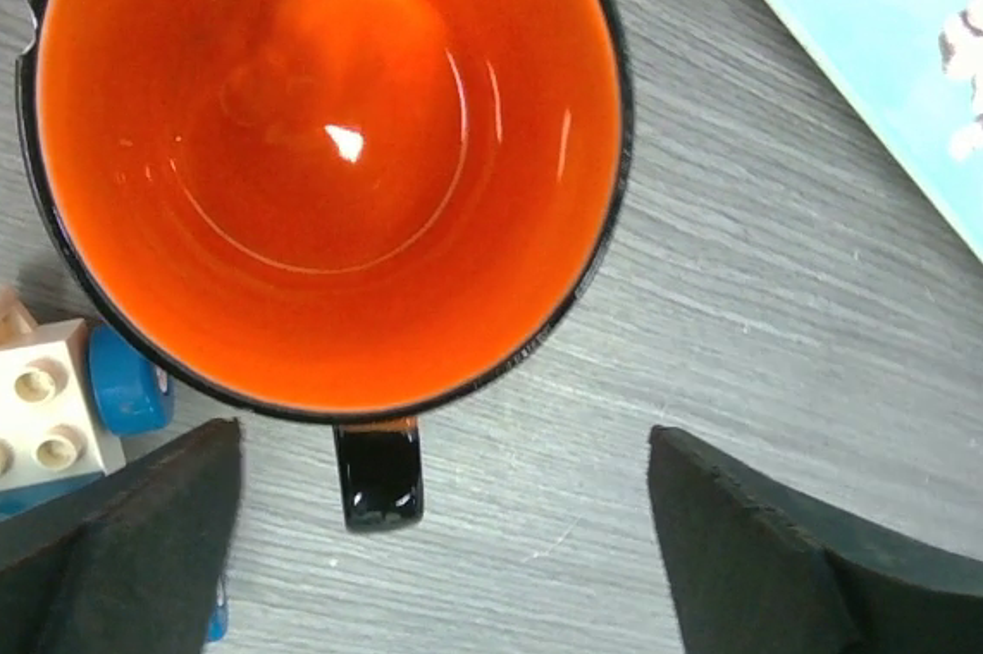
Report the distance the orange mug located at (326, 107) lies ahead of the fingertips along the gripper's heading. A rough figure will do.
roughly 8 centimeters
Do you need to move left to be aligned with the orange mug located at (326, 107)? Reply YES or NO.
YES
